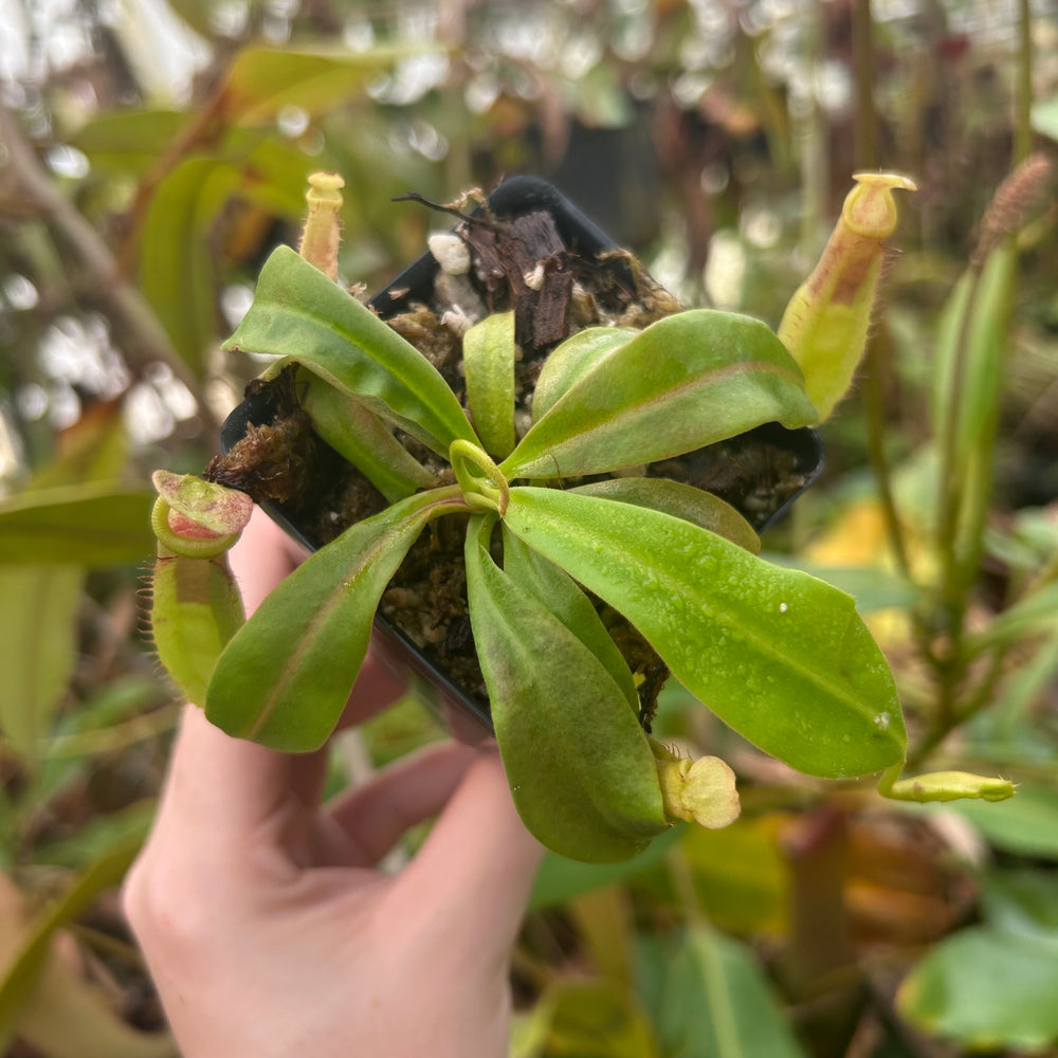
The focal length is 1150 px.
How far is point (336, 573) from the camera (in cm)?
20.2
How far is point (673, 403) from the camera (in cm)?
20.4
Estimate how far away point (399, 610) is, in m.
0.226
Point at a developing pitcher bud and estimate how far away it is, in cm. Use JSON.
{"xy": [842, 291], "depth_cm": 22.3}
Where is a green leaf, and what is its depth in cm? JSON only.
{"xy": [730, 627], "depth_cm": 18.9}
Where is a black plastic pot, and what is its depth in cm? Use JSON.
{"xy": [691, 464], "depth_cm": 23.8}
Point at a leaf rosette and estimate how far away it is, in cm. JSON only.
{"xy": [560, 558], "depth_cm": 19.6}
